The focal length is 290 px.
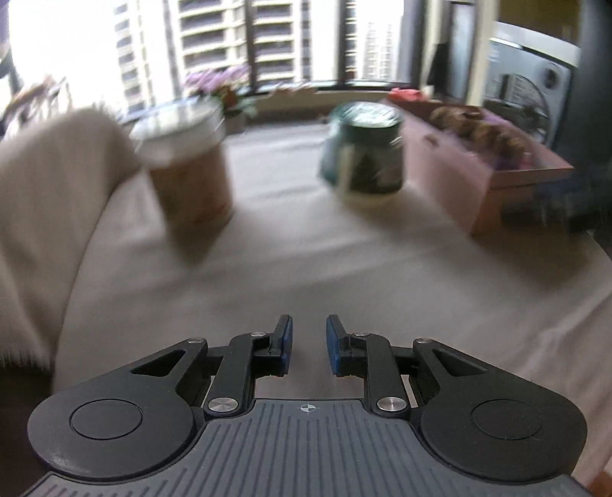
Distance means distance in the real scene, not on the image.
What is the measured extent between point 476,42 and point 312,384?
2.214 m

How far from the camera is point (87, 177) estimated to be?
25.0 cm

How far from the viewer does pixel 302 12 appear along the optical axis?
1534 millimetres

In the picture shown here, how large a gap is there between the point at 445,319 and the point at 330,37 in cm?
232.3

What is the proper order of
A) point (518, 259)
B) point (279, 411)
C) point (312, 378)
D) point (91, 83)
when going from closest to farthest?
point (279, 411), point (312, 378), point (518, 259), point (91, 83)

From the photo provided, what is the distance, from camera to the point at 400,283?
0.617 feet

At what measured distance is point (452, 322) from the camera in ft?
0.535

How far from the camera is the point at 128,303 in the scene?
171 mm

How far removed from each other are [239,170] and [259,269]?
175mm

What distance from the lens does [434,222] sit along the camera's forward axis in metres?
0.250

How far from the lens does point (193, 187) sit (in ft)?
0.694

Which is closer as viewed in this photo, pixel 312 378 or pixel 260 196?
pixel 312 378

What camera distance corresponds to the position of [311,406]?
0.063 m

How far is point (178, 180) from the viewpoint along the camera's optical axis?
0.200m

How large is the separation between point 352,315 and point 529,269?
0.537 ft

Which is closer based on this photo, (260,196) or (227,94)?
(260,196)

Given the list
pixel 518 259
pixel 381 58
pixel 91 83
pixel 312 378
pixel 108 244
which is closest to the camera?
pixel 312 378

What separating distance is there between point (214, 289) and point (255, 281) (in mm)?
28

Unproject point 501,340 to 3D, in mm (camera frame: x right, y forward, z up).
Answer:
(125, 147, -54)

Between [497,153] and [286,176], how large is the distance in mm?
240

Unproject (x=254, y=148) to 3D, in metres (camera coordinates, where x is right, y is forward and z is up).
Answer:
(-0.070, 0.364, 0.146)

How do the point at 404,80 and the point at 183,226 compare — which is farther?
the point at 404,80

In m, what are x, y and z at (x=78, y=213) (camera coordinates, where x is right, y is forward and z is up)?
(-0.246, 0.233, 0.047)
